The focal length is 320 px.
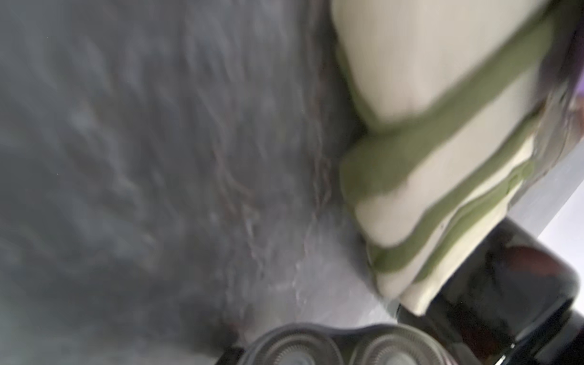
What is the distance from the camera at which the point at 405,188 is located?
6.3cm

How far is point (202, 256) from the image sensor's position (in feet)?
0.23

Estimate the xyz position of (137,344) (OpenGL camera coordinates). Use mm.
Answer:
(-33, -33, -75)

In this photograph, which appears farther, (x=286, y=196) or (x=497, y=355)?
(x=497, y=355)

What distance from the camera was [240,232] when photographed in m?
0.07

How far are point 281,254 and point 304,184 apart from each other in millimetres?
21

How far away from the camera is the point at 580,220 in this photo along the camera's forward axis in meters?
0.36

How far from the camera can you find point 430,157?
62mm

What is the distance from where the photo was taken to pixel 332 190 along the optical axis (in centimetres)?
8.2

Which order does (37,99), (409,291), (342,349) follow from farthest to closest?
(409,291)
(342,349)
(37,99)

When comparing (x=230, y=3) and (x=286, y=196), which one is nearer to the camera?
(x=230, y=3)

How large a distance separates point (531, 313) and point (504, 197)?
50 mm

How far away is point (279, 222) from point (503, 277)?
12.4 cm

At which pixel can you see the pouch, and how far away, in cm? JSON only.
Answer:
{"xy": [433, 47], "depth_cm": 5.0}

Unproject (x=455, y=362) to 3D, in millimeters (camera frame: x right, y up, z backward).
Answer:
(36, -37, -66)

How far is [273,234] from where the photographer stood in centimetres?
7.9

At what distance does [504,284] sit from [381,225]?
11.0 cm

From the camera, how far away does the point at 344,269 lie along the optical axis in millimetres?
111
